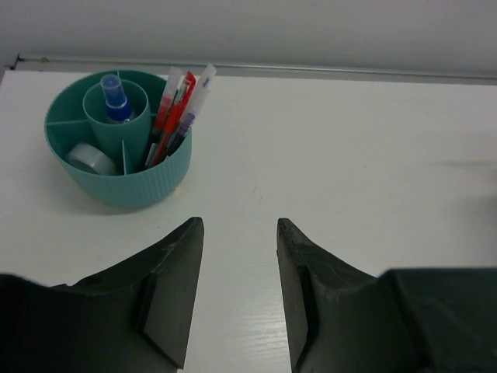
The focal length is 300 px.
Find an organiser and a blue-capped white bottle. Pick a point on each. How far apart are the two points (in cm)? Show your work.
Organiser: at (66, 116), depth ≈ 33.4 cm
Blue-capped white bottle: at (119, 112), depth ≈ 28.3 cm
Offset in the image plane ≈ 8.3 cm
Depth offset = 33.4 - 28.3 = 5.1 cm
Straight-line distance = sqrt(offset in the image plane^2 + depth offset^2) = sqrt(8.3^2 + 5.1^2) = 9.7 cm
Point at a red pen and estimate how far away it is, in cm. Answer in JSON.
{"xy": [185, 91], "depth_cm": 30.7}
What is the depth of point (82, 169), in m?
0.320
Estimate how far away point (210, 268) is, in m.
0.353
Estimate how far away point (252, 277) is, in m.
0.356
